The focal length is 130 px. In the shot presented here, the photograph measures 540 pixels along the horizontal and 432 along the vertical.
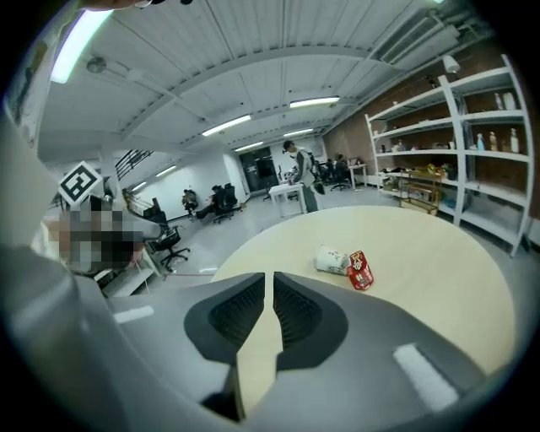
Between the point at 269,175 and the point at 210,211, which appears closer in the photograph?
the point at 210,211

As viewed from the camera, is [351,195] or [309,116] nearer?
[351,195]

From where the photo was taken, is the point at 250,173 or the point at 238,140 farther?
the point at 250,173

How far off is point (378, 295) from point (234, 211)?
518.3 cm

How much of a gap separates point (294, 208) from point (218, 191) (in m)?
2.333

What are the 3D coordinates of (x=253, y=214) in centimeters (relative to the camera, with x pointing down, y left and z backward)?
(12.6, 55.7, -392.6)

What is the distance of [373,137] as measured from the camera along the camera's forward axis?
7.326 feet

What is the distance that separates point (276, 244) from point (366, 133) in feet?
15.110

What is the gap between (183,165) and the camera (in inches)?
183.53

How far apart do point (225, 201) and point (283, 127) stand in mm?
3859

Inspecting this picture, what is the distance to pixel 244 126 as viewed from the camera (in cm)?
379.8

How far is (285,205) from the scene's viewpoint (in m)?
4.017

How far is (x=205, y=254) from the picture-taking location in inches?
83.71

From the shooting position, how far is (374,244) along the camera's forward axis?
365mm

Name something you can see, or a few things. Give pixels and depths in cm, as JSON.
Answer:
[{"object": "cup", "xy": [331, 261], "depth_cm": 30.4}]

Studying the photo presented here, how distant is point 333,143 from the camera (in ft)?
17.141

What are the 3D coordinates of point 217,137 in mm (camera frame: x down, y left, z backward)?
(-2633, 1962, -4051)

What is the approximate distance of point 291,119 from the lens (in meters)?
4.143
